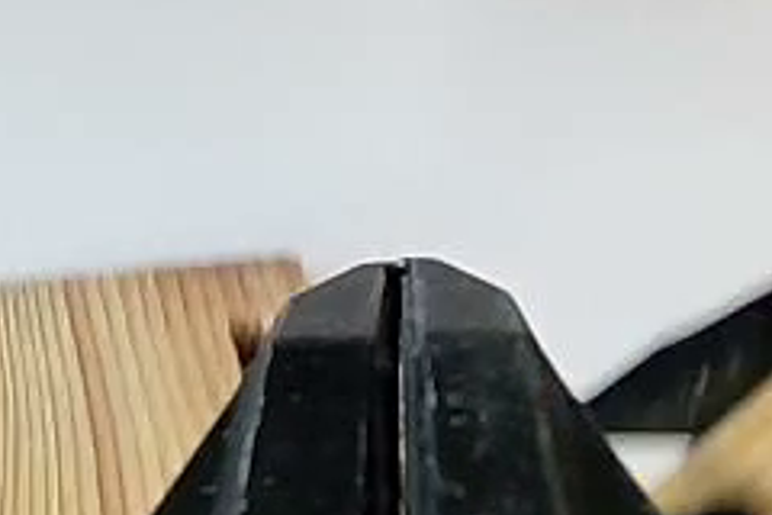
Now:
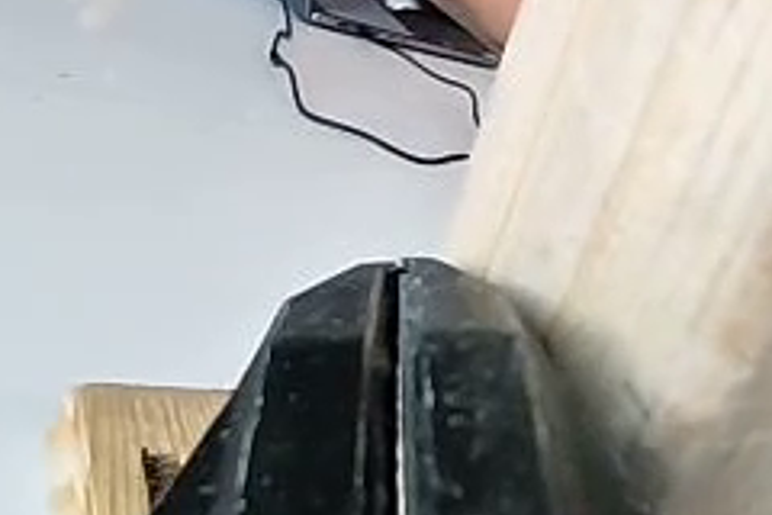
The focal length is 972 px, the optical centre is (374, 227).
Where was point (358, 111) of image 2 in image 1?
out of view
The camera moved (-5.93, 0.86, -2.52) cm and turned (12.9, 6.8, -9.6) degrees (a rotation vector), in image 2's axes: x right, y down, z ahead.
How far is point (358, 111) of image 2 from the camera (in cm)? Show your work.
Same point in image 1: out of view, so can't triangulate
Depth ~ 73.3 cm
